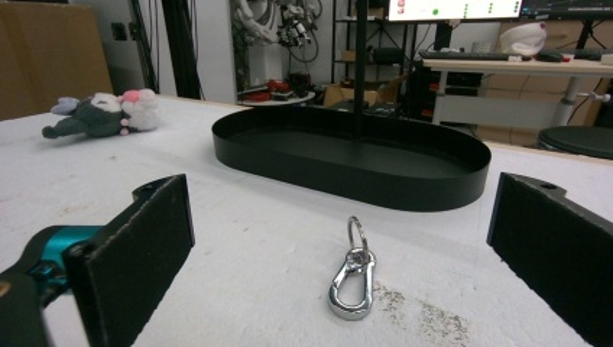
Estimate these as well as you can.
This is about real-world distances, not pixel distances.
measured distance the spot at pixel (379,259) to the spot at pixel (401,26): 321.9cm
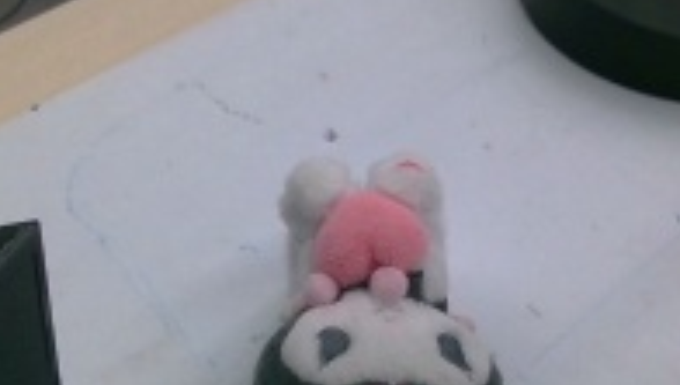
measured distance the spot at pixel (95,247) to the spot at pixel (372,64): 13.4cm
